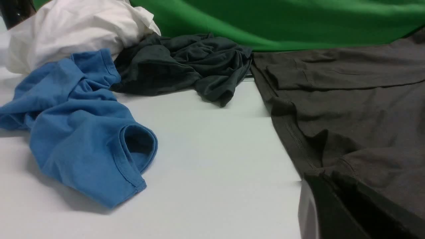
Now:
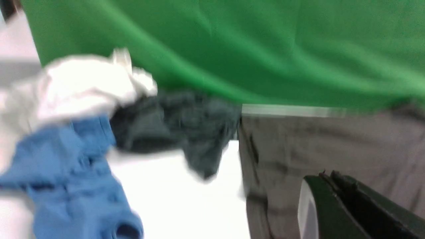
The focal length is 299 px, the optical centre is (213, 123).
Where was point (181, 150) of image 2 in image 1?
[193, 90]
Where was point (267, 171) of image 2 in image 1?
[289, 93]
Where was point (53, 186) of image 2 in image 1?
[52, 106]
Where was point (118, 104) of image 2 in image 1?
[120, 40]
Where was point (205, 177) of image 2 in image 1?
[221, 105]
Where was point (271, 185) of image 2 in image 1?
[297, 102]
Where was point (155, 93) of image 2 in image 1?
[158, 33]
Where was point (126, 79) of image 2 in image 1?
[126, 12]
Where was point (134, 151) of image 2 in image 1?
[143, 93]
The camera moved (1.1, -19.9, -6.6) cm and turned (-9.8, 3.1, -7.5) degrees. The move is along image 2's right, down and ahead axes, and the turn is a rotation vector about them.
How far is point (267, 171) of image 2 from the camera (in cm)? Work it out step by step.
In image 1: (289, 93)
Lens distortion: small
Without the rotation = (289, 93) rotated by (9.8, -3.1, 7.5) degrees = (281, 50)
Shift in y = 50 - 171 = -121 px
Pixels from centre = 50 - 123 = -73 px
Depth = (focal length * move down - pixels from centre * move ahead) / shift = (299 * (-19.9) - (-73) * (-6.6)) / (-121) = (-5950.1 - 481.8) / (-121) = -6431.9 / (-121) = 53.2 cm
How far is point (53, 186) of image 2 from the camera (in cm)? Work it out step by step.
In image 1: (52, 106)
Lens distortion: small
Without the rotation = (52, 106) rotated by (9.8, -3.1, 7.5) degrees = (32, 29)
Shift in y = 29 - 186 = -157 px
Pixels from centre = 29 - 123 = -94 px
Depth = (focal length * move down - pixels from centre * move ahead) / shift = (299 * (-19.9) - (-94) * (-6.6)) / (-157) = (-5950.1 - 620.4) / (-157) = -6570.5 / (-157) = 41.9 cm
